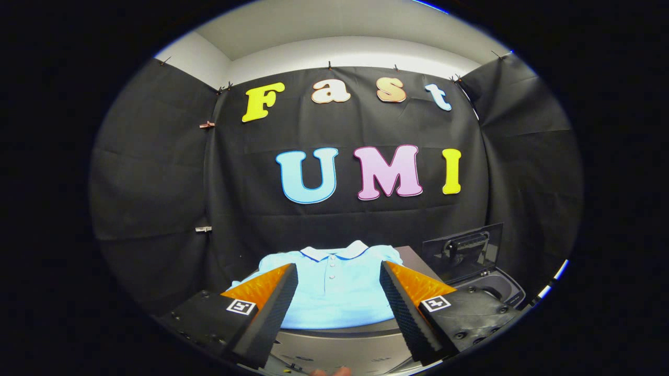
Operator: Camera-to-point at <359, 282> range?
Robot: 0.25 metres
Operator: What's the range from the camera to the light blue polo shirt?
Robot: 0.23 metres
